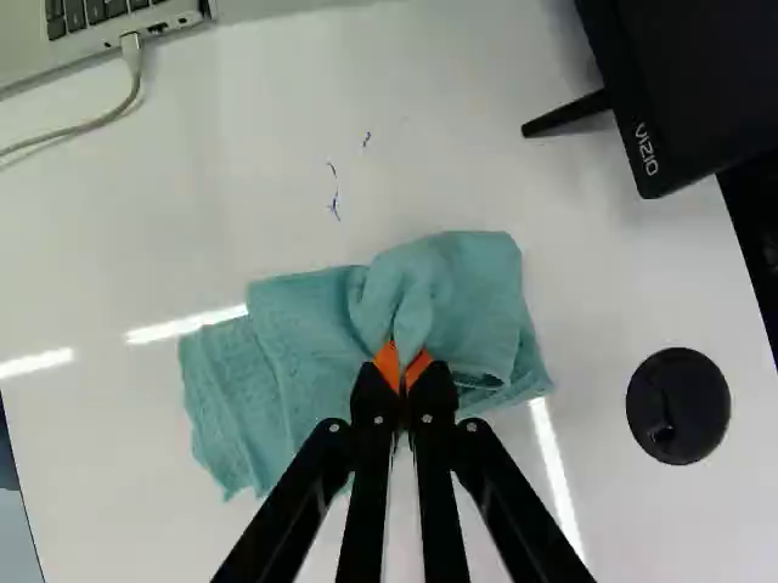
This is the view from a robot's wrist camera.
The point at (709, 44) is four inches above the work surface.
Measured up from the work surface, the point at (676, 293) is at zero inches.
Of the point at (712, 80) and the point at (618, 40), the point at (712, 80) is higher.
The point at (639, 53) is three inches above the work surface.
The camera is nine inches above the work surface.
